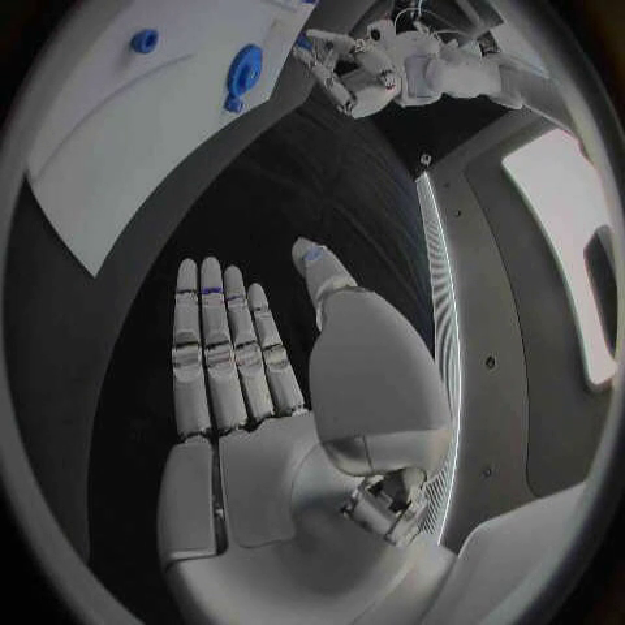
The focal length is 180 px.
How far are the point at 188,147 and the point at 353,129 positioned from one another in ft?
6.60

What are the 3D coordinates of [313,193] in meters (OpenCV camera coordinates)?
(0.030, -0.527, 0.887)

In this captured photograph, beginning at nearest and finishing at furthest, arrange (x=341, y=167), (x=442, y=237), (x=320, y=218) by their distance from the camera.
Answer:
(x=320, y=218) → (x=341, y=167) → (x=442, y=237)

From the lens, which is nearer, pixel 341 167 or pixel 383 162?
pixel 341 167

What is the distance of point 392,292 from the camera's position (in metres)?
1.11

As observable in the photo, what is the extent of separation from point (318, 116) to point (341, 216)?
0.92 m

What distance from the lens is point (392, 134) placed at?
198.6 cm

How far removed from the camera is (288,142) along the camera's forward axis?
88.4 cm

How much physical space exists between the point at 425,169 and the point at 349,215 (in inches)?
98.27

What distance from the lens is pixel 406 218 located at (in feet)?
5.26

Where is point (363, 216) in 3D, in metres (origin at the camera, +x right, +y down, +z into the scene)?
(0.391, -0.528, 1.111)

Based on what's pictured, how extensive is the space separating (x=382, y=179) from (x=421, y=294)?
3.265 ft

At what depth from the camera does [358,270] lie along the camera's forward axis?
37.60 inches

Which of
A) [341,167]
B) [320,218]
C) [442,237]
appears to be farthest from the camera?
[442,237]

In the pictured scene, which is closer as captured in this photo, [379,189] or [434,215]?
[379,189]

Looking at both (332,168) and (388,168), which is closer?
(332,168)

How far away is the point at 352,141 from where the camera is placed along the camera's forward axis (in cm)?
133.9

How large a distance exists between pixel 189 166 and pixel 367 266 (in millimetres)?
988

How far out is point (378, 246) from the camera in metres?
1.13

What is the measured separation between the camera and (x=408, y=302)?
1.21 m

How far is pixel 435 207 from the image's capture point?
1.83 meters

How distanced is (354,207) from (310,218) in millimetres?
428

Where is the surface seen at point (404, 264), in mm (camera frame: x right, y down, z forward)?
(801, -310, 1301)
